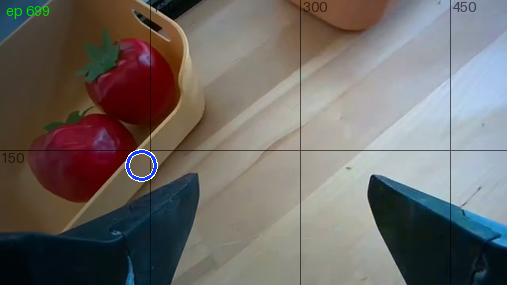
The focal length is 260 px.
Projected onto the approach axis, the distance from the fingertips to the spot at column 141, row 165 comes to 7.9 centimetres.
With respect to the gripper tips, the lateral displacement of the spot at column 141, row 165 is 9.6 centimetres left.
